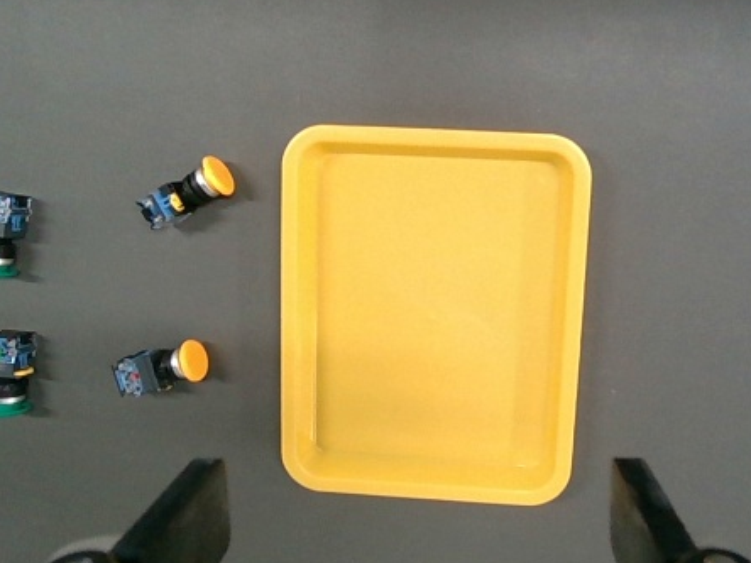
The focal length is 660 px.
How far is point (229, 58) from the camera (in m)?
0.586
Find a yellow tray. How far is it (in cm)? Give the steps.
Pixel: (435, 244)
Edges: (422, 495), (438, 130)
Size in the image = √((438 − 422)² + (495 − 130)²) = 365 px
Real size ≈ 32.5 cm
Depth = focal length × real size / size in the image = 660 × 32.5 / 365 = 58.8 cm
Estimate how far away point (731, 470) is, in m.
0.603
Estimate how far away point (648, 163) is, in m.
0.573
